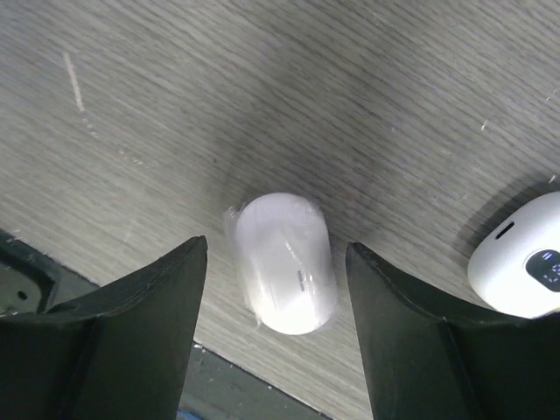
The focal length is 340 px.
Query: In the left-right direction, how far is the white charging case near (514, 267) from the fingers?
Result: 88 millimeters to the right.
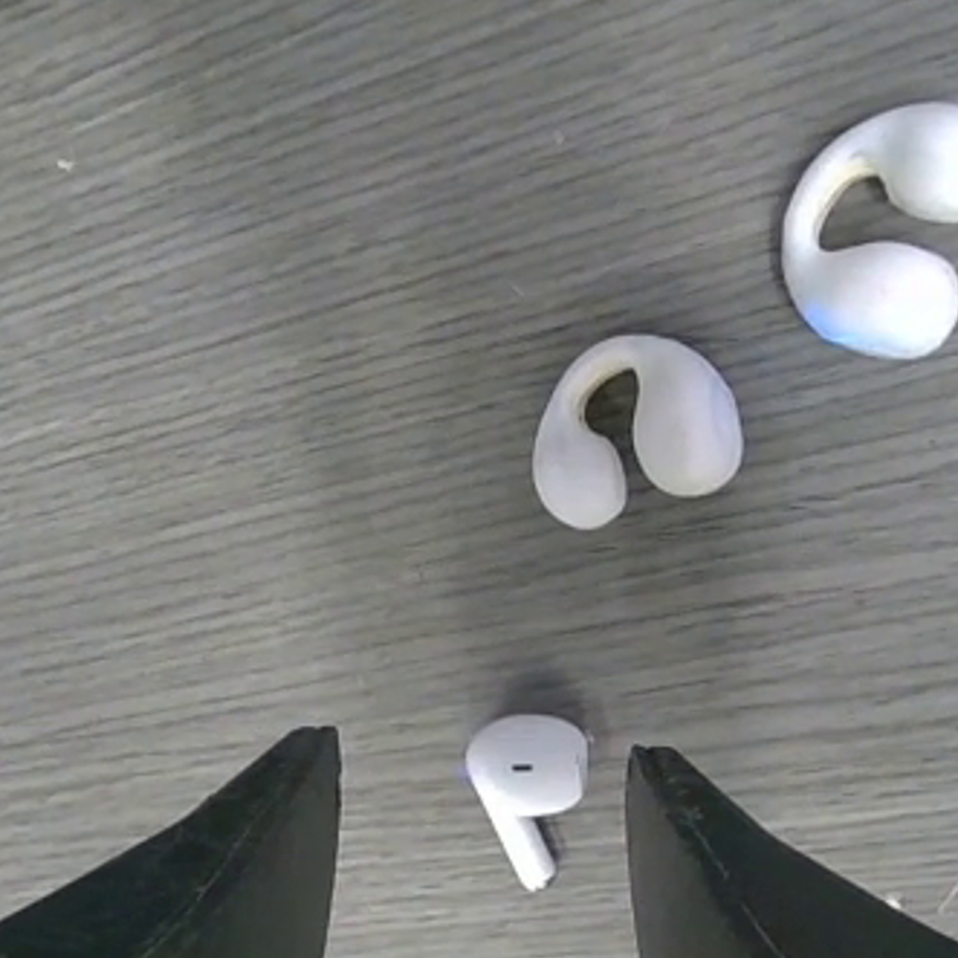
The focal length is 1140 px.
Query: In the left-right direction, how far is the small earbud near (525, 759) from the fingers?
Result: 6 millimeters to the right.
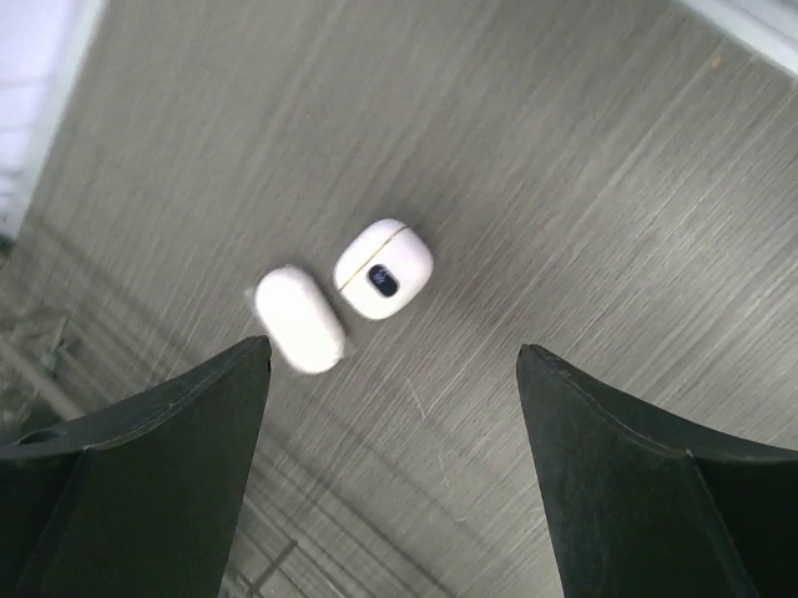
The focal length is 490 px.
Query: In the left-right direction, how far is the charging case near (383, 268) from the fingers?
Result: 7 millimeters to the left.
